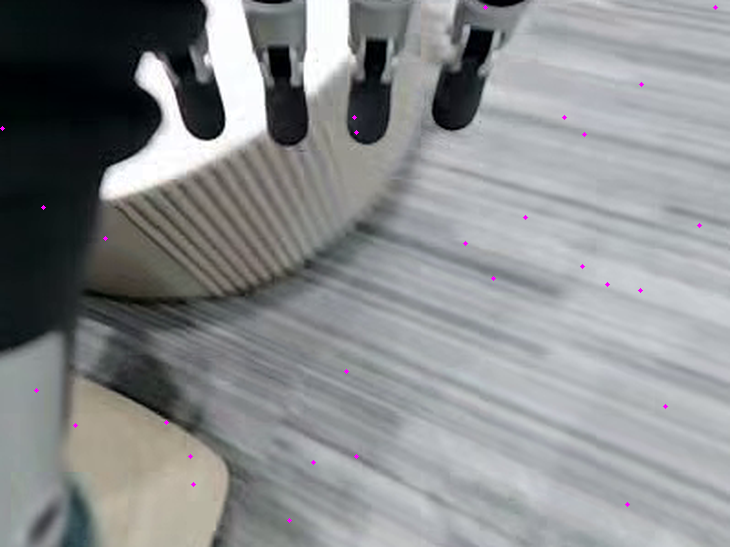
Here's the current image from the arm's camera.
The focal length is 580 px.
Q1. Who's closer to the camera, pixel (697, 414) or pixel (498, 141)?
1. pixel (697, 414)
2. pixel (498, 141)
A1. 1. pixel (697, 414)

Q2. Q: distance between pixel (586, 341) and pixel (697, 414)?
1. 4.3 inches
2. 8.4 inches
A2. 1. 4.3 inches

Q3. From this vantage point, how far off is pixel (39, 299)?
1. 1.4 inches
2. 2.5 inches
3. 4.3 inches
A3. 2. 2.5 inches

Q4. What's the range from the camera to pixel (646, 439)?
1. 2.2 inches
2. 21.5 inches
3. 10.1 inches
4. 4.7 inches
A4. 2. 21.5 inches

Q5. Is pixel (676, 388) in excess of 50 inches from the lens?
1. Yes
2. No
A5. 2. No

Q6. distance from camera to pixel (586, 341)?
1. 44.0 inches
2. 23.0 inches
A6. 2. 23.0 inches

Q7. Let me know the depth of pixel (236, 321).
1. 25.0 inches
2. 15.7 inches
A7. 1. 25.0 inches

